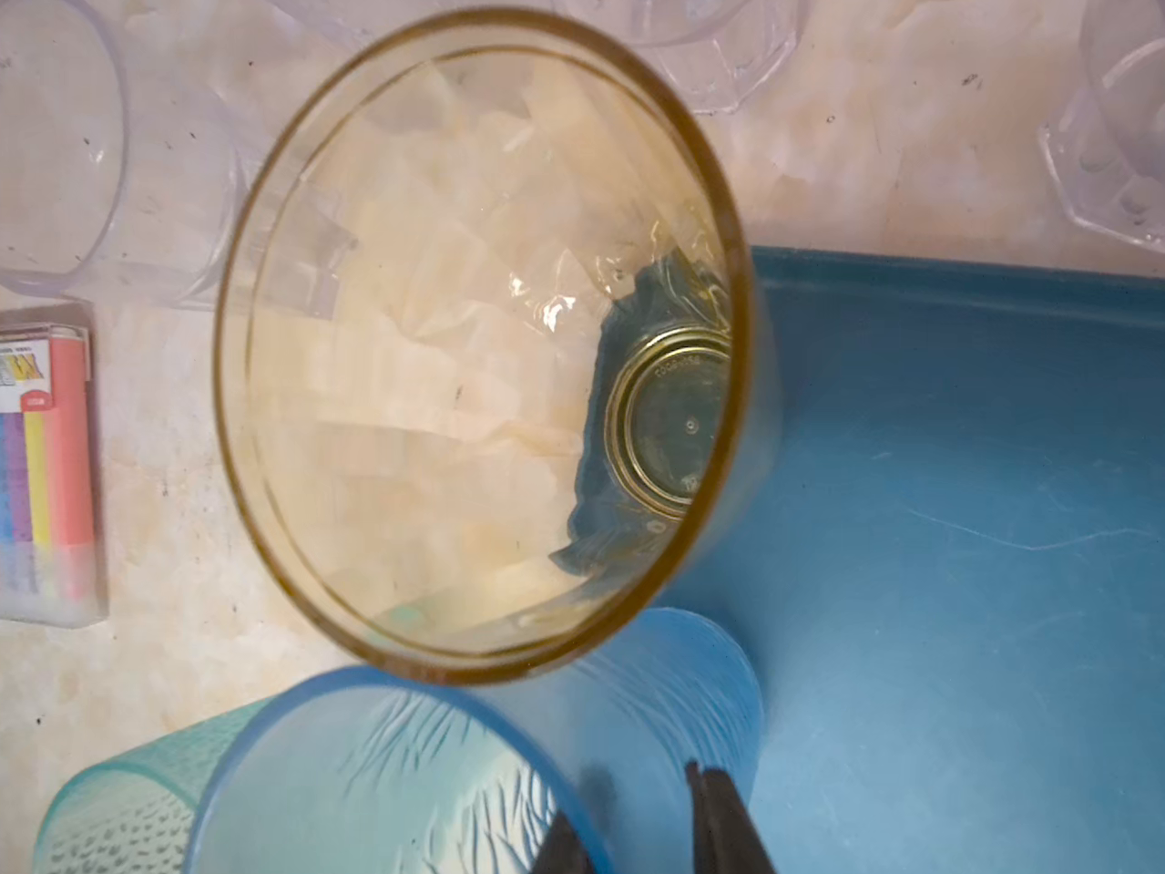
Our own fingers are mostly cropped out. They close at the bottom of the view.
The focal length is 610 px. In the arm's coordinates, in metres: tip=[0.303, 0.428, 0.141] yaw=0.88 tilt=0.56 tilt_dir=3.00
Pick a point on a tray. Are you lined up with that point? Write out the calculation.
Tray: at (1107, 583)
Spot straight below the gripper: (757, 640)
Gap right in the picture ≈ 0.102 m
Gap up in the picture ≈ 0.023 m
Picture right, in the arm's axes = (cos(yaw), sin(yaw)) = (cos(0.88), sin(0.88)) = (0.637, 0.771)
Picture up, in the arm's axes = (-sin(yaw), cos(yaw)) = (-0.771, 0.637)
Move = gap right × picture right + gap up × picture up = 0.102 × (0.637, 0.771) + 0.023 × (-0.771, 0.637) = (0.047, 0.093) m
New position = tip + move = (0.303, 0.428) + (0.047, 0.093) = (0.350, 0.521) m
Length of the move = √(0.047² + 0.093²) = 0.104 m
Lined up (within 0.02 m)? 0.104 ≥ 0.02, so no
